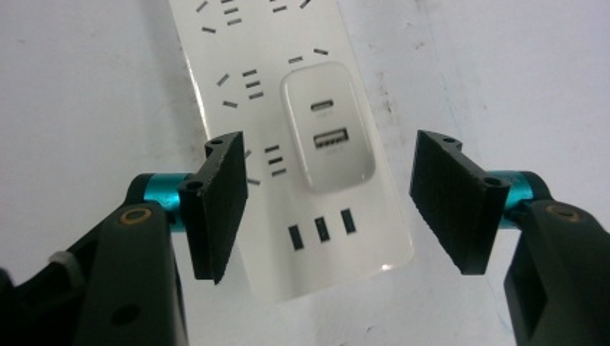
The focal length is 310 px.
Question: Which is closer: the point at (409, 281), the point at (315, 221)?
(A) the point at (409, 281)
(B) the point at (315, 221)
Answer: (B) the point at (315, 221)

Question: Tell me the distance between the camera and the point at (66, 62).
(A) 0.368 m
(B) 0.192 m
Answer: (B) 0.192 m

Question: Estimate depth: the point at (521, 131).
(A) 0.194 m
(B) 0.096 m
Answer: (A) 0.194 m

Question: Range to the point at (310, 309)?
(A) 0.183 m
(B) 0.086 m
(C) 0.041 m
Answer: (A) 0.183 m

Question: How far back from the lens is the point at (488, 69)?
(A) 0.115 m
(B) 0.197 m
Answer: (B) 0.197 m

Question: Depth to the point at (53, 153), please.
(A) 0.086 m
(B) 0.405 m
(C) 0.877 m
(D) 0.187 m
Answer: (D) 0.187 m

